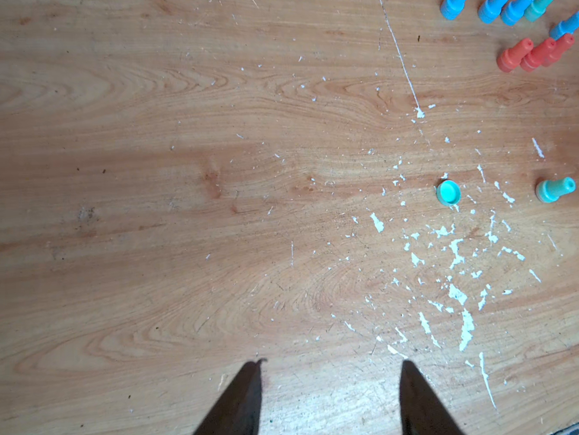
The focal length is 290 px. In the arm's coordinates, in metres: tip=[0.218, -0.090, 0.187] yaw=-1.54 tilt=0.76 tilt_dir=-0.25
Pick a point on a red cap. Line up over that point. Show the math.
Red cap: pixel (508, 61)
Where the gripper would land: (276, 323)
Gap right in the image ≈ 0.290 m
Gap up in the image ≈ 0.299 m
Image right, in the arm's axes = (cos(yaw), sin(yaw)) = (cos(-1.54), sin(-1.54)) = (0.031, -1.000)
Image up, in the arm's axes = (-sin(yaw), cos(yaw)) = (1.000, 0.031)
Move = gap right × image right + gap up × image up = 0.290 × (0.031, -1.000) + 0.299 × (1.000, 0.031) = (0.308, -0.281) m
Goal = tip + move = (0.218, -0.090) + (0.308, -0.281) = (0.526, -0.371) m
Length of the move = √(0.308² + (-0.281)²) = 0.417 m
Already lined up (within 0.02 m)? 0.417 ≥ 0.02, so no
